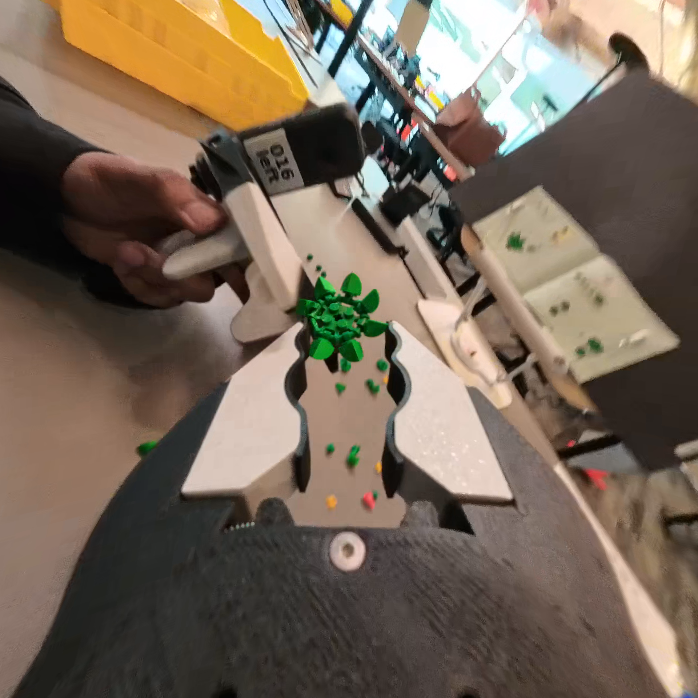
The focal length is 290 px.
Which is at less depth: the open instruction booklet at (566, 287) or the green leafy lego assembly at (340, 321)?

the green leafy lego assembly

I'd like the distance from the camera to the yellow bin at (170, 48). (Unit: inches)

14.2 inches

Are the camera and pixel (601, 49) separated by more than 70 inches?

yes

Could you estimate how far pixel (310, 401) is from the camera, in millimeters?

278 millimeters

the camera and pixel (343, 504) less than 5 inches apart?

no

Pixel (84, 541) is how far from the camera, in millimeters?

149 millimeters

